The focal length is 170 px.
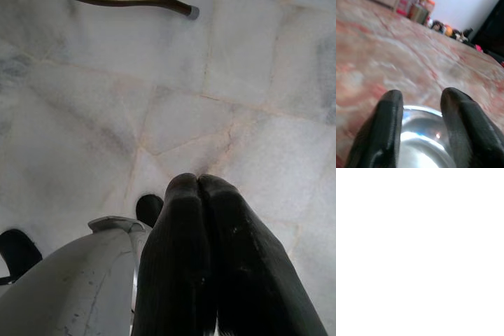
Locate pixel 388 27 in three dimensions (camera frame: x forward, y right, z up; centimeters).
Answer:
(60.7, -11.7, 21.0)

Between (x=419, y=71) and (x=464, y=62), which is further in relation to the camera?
(x=464, y=62)

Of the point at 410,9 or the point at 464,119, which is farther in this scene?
the point at 410,9

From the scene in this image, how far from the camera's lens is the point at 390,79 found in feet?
1.101

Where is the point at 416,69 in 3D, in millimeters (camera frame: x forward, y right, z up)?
(431, -10, 39)

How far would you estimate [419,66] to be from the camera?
44.7 centimetres

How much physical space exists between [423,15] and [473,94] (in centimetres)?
95.5

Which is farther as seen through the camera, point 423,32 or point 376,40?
point 423,32

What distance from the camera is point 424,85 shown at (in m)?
0.379

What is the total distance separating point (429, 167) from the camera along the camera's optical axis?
19.7 cm

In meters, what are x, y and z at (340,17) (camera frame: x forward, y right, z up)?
(0.476, -0.237, 0.197)

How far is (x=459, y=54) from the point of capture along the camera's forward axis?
75.5cm

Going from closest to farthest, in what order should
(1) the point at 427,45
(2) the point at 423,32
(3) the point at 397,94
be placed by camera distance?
(3) the point at 397,94
(1) the point at 427,45
(2) the point at 423,32

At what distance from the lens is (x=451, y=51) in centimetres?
72.6

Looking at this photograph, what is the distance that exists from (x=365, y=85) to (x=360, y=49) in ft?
0.435

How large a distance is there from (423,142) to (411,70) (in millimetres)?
228

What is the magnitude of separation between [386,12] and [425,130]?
70.2 centimetres

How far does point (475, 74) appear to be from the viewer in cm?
61.6

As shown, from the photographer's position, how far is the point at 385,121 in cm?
6.4

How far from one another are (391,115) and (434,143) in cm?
16.4

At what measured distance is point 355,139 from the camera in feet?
0.201

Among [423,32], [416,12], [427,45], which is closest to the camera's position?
[427,45]

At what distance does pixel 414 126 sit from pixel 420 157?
38mm
